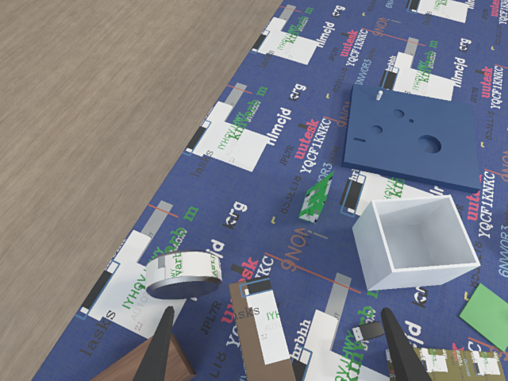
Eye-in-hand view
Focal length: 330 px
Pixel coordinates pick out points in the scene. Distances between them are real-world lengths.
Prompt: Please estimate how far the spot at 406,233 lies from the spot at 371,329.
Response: About 14.3 cm

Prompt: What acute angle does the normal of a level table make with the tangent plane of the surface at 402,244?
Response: About 90°

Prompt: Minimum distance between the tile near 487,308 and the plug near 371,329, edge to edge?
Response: About 10.0 cm

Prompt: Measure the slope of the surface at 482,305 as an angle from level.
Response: About 0°

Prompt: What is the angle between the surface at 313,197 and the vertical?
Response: About 20°

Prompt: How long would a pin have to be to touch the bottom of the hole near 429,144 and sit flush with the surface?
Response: About 1.0 cm

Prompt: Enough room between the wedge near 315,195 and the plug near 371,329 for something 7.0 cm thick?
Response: Yep

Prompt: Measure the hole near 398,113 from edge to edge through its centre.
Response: About 1.9 cm

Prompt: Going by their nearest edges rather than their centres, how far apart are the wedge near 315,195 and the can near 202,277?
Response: About 13.5 cm

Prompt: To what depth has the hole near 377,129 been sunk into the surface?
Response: About 0.4 cm

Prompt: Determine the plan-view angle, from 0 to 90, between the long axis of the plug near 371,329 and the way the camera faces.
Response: About 74°

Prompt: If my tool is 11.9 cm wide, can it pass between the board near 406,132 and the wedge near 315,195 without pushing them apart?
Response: Nope

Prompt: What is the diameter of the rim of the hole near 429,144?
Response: About 3.7 cm

